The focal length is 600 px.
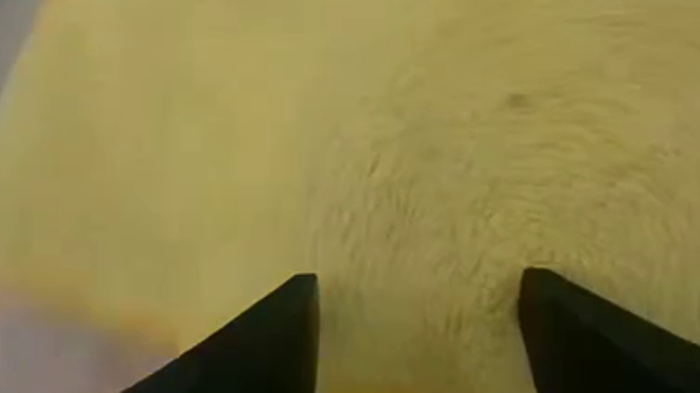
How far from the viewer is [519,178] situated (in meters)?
0.113

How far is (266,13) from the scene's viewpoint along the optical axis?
14.9 cm

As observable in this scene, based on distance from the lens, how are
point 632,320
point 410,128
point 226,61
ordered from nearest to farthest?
point 632,320, point 410,128, point 226,61

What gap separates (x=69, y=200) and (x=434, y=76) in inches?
4.05

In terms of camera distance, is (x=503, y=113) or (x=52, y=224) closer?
(x=503, y=113)

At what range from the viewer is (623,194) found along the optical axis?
10.5 centimetres

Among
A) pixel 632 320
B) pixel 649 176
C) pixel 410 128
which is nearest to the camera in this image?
pixel 632 320

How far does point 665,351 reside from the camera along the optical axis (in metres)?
0.071

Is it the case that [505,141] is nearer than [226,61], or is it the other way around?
[505,141]

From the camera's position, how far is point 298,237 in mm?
130

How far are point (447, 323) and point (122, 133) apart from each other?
0.100 meters

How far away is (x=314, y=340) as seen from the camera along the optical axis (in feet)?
0.321

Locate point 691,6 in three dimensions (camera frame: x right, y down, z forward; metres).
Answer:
(0.063, -0.035, 0.108)

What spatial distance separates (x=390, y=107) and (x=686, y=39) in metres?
0.057

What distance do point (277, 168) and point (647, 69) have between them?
7.8cm

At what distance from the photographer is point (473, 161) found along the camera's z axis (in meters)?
0.117

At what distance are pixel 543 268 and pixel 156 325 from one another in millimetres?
88

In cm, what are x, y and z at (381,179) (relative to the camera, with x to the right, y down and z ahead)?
(0.7, -0.3, 12.4)

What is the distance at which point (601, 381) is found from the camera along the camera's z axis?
0.249 ft

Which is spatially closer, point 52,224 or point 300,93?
point 300,93

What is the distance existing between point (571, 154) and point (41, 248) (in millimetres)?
135

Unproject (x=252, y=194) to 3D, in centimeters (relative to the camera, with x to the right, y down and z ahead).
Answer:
(-2.2, 0.0, 13.8)

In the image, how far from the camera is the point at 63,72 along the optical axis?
0.174 metres
